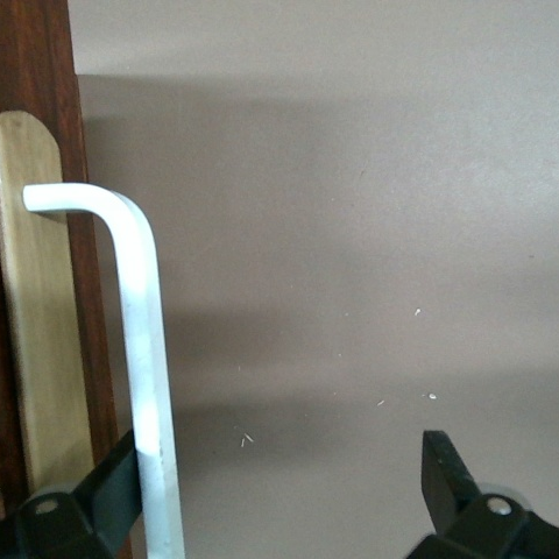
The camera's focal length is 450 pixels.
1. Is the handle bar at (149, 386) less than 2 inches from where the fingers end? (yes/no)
no
